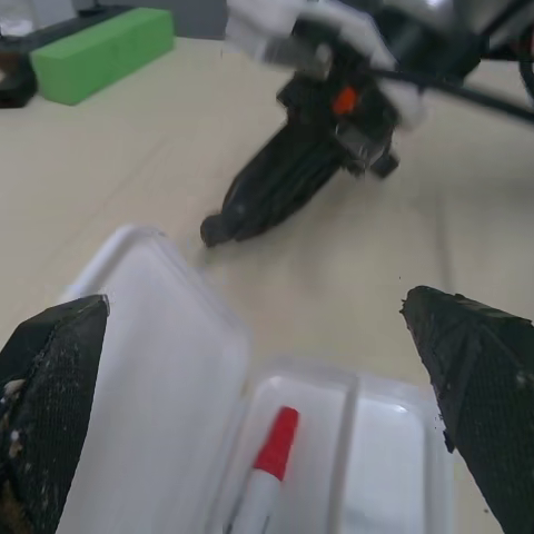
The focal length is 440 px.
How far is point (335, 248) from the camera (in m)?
0.281
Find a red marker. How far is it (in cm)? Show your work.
Position in the image: (275, 447)
Edge pixels: (252, 467), (283, 479)
Apparent span = sqrt((283 - 252)^2 + (479 - 467)^2) = 33 px
Real span: about 1.3 cm
Distance = focal length * real span / apparent span = 440 * 1.3 / 33 = 17.3 cm
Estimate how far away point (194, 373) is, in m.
0.187
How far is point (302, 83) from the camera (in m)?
0.213
